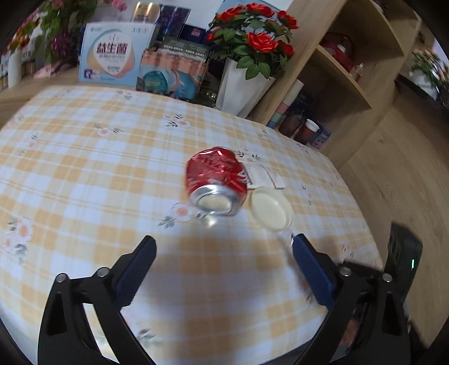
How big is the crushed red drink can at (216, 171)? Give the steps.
Real size ~ 10.3 cm
Edge pixels: (216, 146), (216, 214)
Size in the image = 214 - 146 = 68 px
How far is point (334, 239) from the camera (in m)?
0.335
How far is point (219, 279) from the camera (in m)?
0.190
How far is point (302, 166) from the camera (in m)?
0.495
